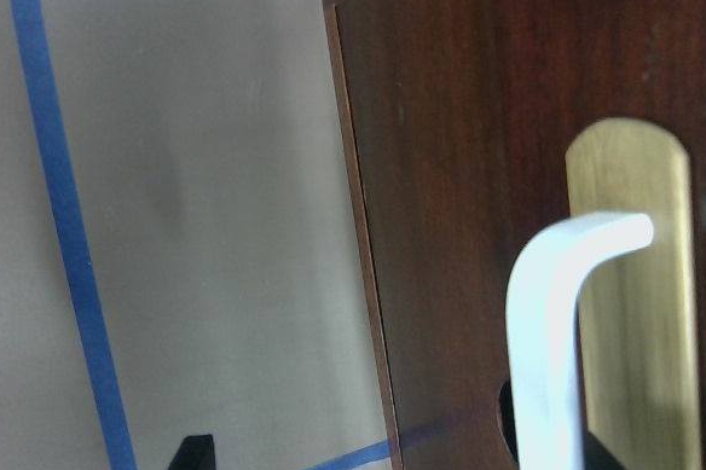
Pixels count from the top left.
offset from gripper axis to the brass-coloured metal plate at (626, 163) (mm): 53 right, 79 up
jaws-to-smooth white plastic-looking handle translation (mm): 32 right, 57 up, 37 back
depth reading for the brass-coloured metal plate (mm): 126
